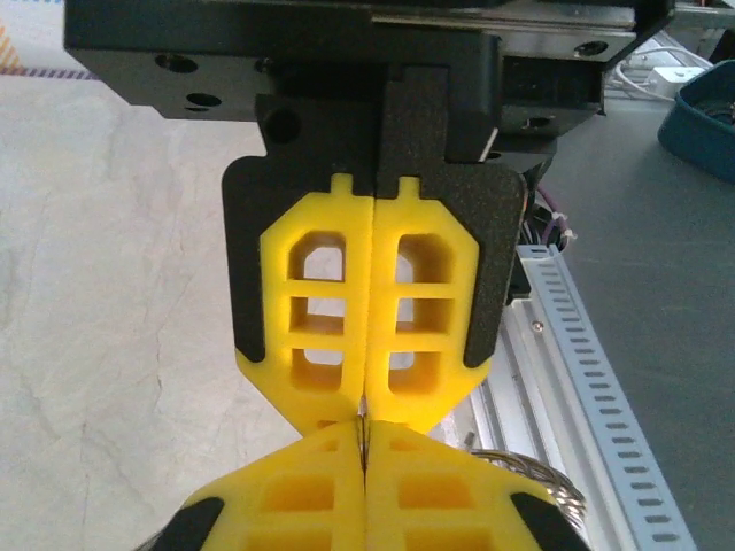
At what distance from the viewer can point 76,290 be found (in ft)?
1.25

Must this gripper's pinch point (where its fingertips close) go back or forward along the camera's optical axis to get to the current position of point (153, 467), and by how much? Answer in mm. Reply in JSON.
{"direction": "forward", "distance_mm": 204}

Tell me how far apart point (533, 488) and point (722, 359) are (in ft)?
1.46

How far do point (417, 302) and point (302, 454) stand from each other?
35 millimetres

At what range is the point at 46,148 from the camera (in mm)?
497

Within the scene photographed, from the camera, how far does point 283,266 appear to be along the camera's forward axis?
0.262 ft

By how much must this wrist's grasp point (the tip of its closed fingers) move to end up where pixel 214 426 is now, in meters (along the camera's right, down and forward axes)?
(-0.105, 0.071, 0.225)

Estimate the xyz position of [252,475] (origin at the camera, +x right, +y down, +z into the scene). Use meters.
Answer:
(-0.017, 0.031, 0.069)

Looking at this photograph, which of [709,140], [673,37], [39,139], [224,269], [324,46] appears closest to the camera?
[324,46]

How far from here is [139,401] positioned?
32.5cm

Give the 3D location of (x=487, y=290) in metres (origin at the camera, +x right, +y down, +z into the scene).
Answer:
(0.023, 0.003, 0.082)

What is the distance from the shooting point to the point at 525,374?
368 mm

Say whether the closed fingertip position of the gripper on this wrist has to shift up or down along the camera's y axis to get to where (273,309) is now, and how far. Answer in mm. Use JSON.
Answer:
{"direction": "up", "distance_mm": 29}

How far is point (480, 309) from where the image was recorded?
0.272 feet

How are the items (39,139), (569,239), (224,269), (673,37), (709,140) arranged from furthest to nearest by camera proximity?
(673,37)
(709,140)
(39,139)
(569,239)
(224,269)

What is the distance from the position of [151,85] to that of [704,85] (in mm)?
780

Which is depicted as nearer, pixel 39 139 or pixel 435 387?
pixel 435 387

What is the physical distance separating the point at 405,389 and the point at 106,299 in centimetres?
36.4

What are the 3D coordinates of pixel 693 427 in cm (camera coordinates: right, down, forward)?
(26.2, 11.9, 35.1)

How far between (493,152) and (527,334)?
0.31 meters

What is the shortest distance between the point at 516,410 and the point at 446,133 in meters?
0.32

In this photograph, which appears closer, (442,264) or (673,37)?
(442,264)

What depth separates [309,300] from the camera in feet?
0.30

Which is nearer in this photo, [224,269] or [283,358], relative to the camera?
[283,358]

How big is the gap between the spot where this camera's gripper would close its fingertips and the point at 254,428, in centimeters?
25.0

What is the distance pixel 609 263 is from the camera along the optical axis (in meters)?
0.46

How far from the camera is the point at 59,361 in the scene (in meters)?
0.34
